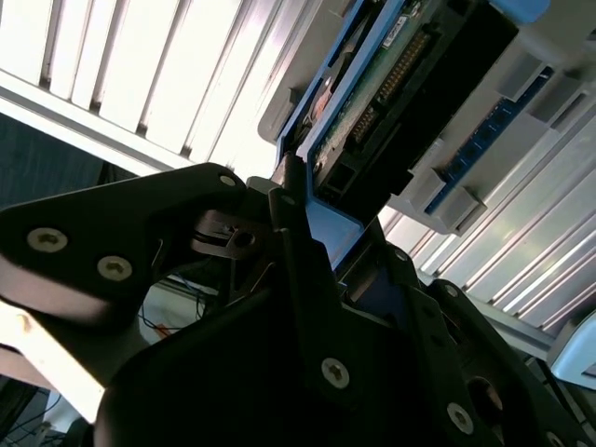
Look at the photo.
Relative to the camera, point 223,314 sits at a depth of 7 centimeters.
Comparing how far point 343,88 and point 501,80 are from the camera, the farther is point 501,80.
Looking at point 542,196 and point 489,136, what sits nearer the lens is point 489,136.
The range from the camera to point 353,406 is 6 centimeters.
